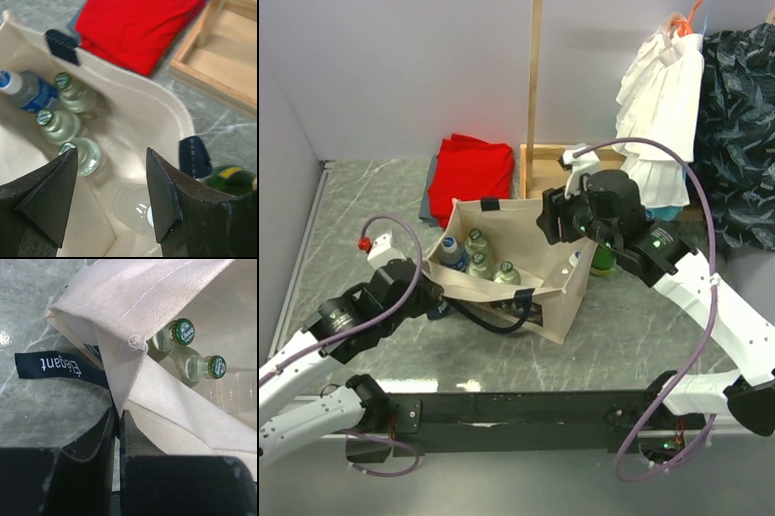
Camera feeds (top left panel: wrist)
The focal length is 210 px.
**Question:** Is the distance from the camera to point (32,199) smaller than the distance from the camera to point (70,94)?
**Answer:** yes

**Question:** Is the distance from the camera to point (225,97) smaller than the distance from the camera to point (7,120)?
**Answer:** no

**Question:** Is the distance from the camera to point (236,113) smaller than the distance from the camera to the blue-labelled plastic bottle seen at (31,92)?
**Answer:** no

